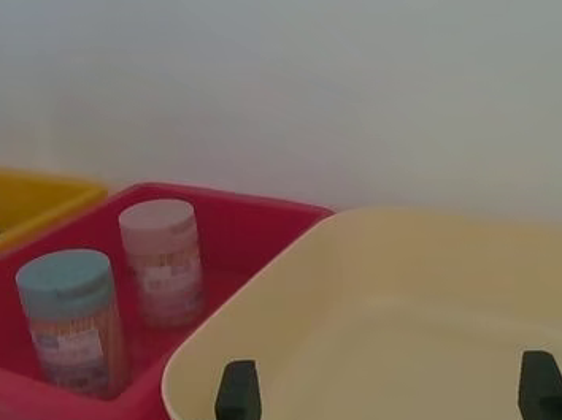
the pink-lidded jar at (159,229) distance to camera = 0.405m
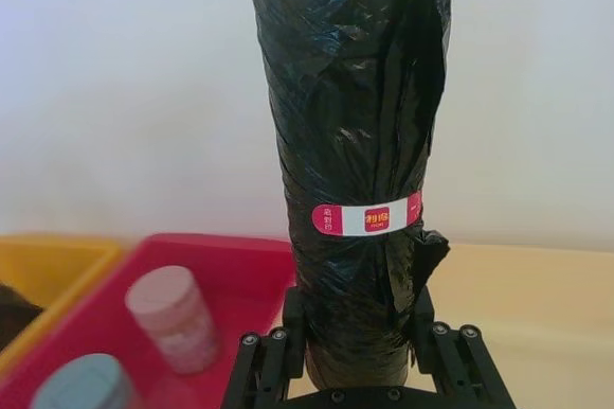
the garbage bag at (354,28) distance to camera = 0.083m
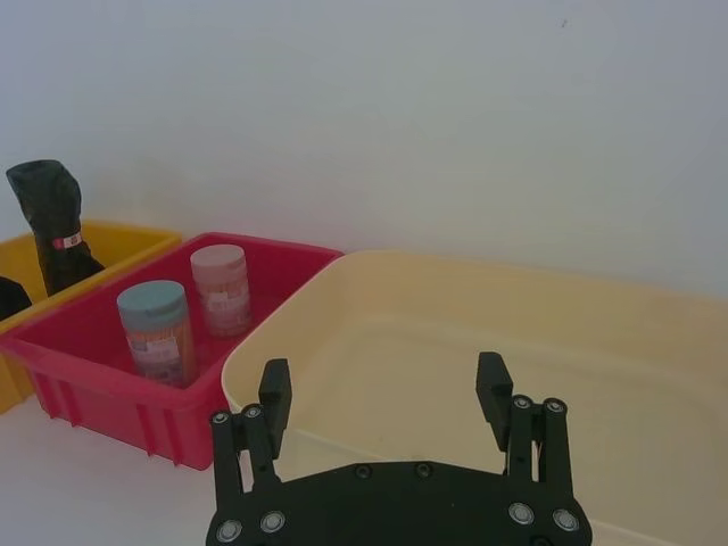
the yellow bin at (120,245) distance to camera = 0.532m
